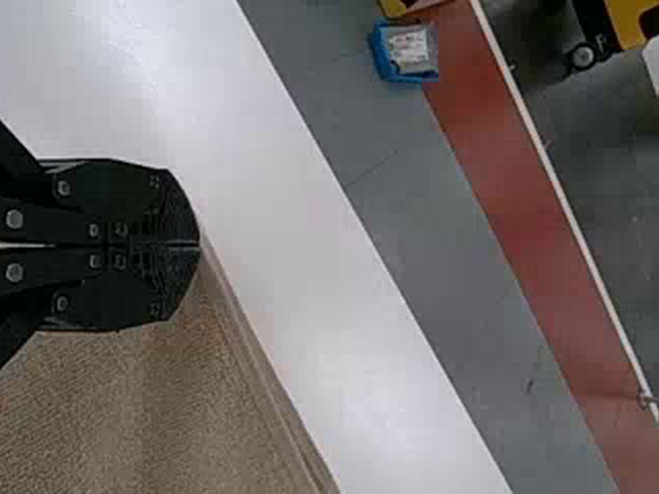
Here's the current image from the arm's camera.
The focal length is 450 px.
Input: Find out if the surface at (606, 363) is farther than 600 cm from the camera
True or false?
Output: false
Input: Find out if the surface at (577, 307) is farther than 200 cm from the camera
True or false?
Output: true
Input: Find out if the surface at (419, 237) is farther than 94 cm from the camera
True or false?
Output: true
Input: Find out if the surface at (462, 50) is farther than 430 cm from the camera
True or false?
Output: false
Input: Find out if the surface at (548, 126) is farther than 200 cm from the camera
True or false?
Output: true
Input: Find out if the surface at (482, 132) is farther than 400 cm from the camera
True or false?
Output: false
